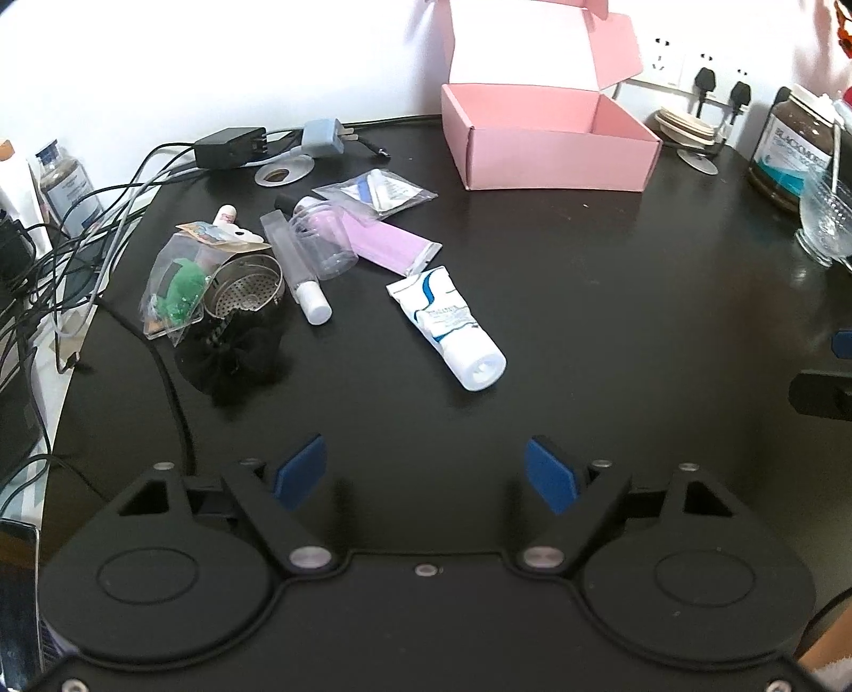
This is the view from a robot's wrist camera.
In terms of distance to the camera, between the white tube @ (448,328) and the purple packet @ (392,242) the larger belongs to the purple packet.
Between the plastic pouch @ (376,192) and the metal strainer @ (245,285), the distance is 12.1 cm.
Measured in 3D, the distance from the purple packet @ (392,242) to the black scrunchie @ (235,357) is 12.6 cm.
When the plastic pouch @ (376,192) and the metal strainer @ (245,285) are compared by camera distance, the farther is the plastic pouch.
